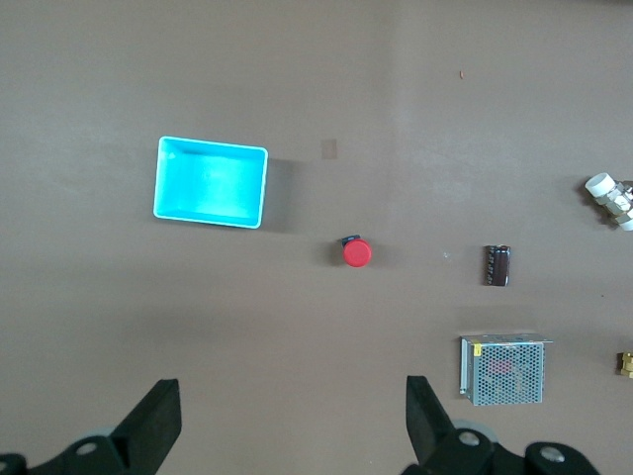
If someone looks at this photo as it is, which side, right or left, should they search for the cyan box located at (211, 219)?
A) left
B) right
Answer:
A)
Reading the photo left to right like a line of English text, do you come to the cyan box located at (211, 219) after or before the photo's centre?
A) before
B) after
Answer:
A)
